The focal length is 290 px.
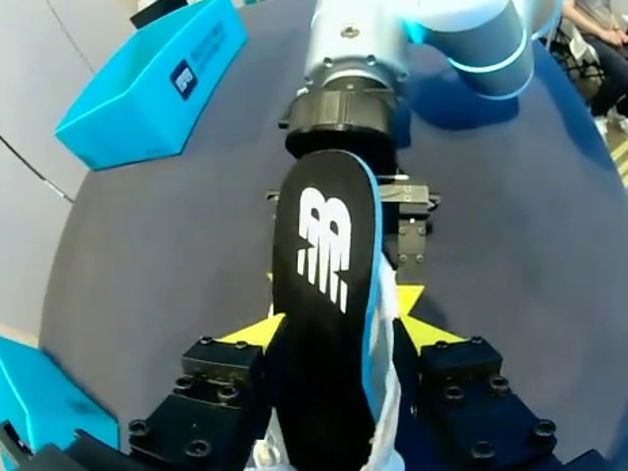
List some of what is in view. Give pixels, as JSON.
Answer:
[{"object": "insole", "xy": [325, 325]}]

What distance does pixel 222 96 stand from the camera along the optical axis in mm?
446

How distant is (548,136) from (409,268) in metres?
0.278

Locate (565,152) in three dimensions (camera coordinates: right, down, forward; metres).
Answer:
(0.310, -0.096, 0.242)

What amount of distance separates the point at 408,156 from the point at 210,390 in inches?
11.65

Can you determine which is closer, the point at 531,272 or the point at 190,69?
the point at 531,272

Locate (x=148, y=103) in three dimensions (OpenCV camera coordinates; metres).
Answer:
(-0.238, -0.175, 0.322)

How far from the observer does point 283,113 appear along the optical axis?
0.382 meters

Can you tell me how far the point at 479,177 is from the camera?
265 millimetres

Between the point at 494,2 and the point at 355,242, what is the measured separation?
22.4cm

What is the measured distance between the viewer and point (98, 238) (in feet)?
1.276

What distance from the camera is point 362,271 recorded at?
0.110m

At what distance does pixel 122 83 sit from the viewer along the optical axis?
513 mm

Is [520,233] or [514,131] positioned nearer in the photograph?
[520,233]

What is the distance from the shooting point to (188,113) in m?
0.410

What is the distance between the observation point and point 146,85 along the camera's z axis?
0.311 meters

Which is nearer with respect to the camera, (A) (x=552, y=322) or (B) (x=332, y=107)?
(B) (x=332, y=107)

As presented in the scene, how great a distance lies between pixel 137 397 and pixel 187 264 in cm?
18.9
